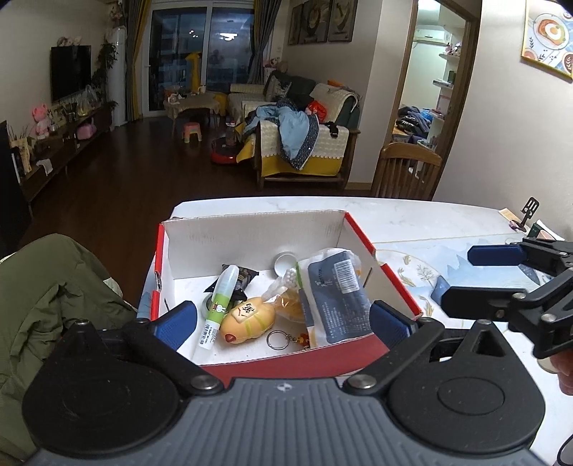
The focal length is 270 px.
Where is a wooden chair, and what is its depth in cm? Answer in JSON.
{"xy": [408, 169], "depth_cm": 129.4}
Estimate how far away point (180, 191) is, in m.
2.03
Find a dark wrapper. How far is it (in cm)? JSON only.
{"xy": [245, 278], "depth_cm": 36.0}
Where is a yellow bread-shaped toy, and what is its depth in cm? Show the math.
Location: (247, 319)
Edges: (224, 340), (270, 302)
Size in pixels = sqrt((270 - 224)^2 + (340 - 302)^2) = 60 px
Actual size: about 7.4 cm
Depth = focal length * actual size / size in pixels = 270 * 7.4 / 60 = 33.3 cm
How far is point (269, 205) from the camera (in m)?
0.61
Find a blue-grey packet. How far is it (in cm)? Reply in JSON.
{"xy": [340, 290], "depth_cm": 26.5}
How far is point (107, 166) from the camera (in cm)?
230.9
